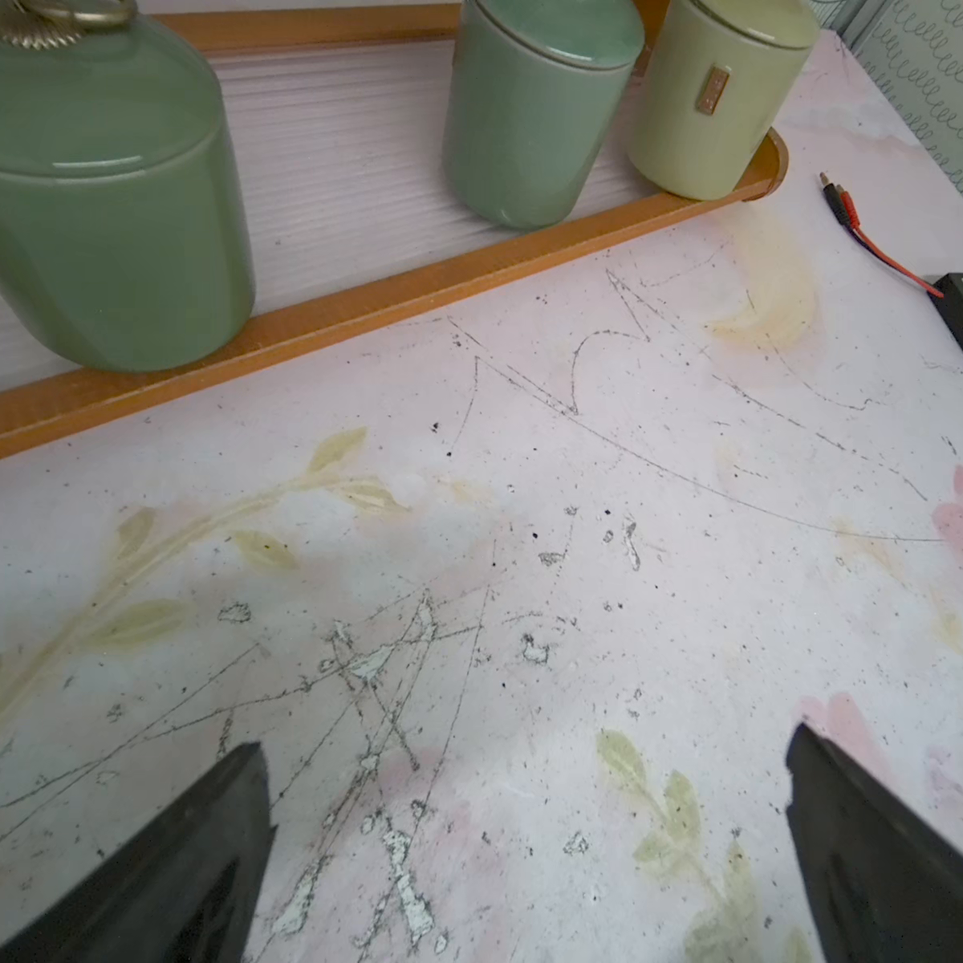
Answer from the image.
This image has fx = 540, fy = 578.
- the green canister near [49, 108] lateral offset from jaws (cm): left: 11.7
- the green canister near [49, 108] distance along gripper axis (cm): 9.1
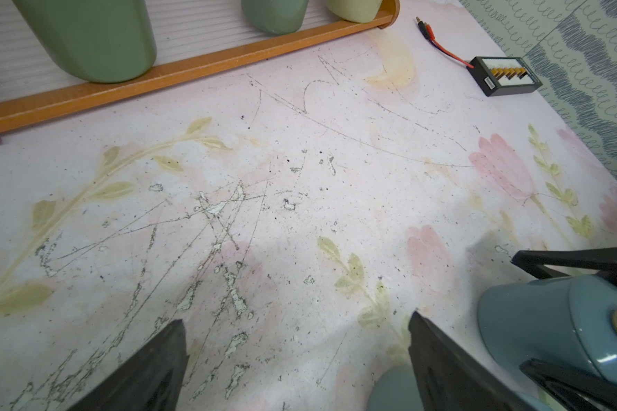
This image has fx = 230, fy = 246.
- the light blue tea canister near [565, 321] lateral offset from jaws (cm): right: 18.3
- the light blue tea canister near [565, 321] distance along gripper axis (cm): 4.5
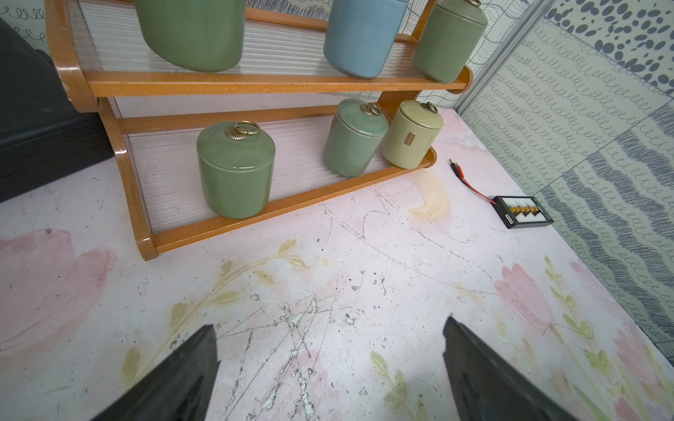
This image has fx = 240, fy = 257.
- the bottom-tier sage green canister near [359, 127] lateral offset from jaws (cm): right: 3.7
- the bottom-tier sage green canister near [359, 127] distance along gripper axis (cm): 26.8
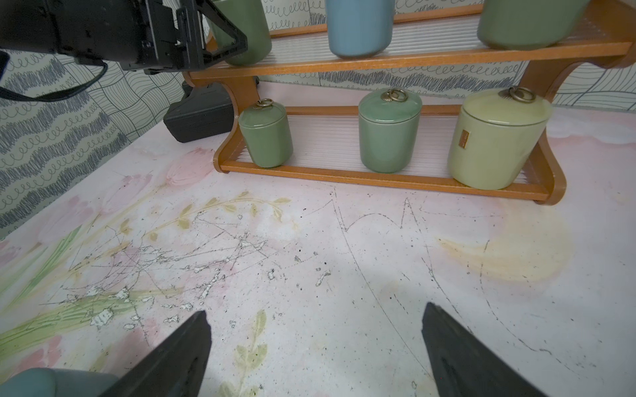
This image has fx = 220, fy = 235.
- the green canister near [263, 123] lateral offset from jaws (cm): left: 7.6
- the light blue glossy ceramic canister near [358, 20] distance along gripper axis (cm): 21.4
